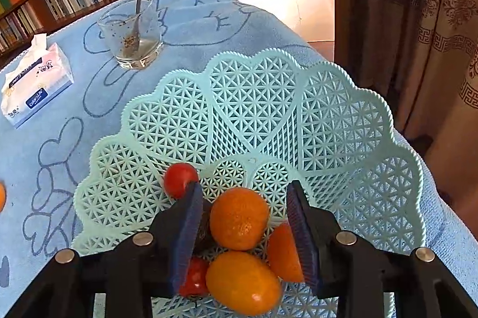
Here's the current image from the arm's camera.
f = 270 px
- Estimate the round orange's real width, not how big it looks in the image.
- 33 mm
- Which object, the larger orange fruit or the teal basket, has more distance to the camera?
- the teal basket
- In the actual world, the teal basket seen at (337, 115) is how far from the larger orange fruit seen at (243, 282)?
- 117 mm
